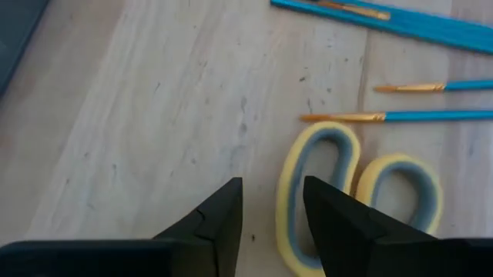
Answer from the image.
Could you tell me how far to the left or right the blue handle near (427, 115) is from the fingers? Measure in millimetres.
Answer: 82 mm to the right, roughly.
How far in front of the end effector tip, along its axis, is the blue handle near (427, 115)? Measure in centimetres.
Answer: Around 2.8 cm to go.
